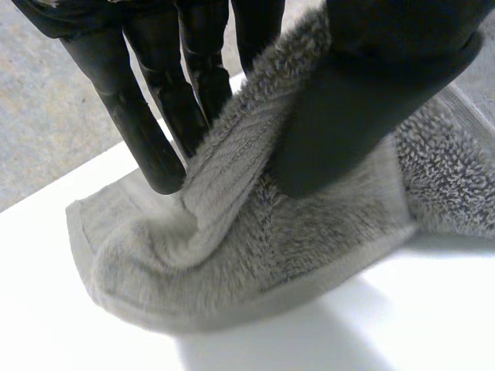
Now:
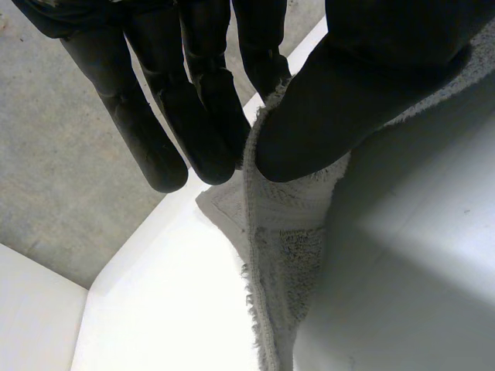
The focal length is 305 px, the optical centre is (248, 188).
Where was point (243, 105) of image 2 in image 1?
hidden
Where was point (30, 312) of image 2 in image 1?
out of view
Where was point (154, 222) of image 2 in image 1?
[44, 197]
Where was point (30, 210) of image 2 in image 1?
out of view
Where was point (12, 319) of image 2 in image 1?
out of view
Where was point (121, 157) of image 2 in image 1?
[27, 113]
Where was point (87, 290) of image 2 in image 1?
out of view
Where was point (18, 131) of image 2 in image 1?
out of view
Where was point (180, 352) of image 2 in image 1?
out of view
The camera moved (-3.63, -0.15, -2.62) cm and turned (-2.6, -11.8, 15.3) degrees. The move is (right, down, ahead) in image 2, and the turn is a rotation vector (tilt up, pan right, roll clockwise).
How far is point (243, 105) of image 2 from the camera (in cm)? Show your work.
In image 1: hidden, so can't triangulate
Estimated depth ≈ 69.1 cm
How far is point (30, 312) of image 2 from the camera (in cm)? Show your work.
In image 1: out of view, so can't triangulate
Estimated depth ≈ 47.2 cm
